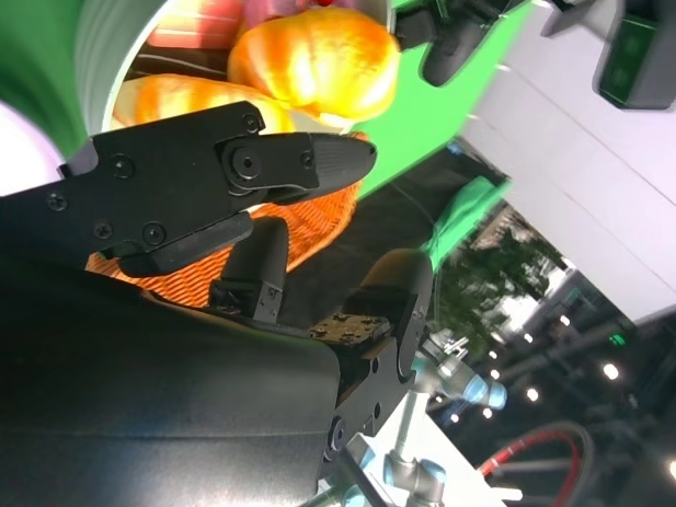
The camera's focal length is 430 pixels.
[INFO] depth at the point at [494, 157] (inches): 96.9
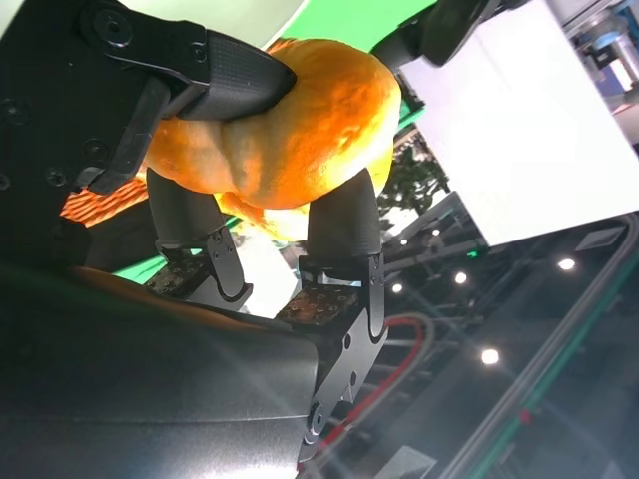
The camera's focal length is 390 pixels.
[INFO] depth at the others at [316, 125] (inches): 3.6
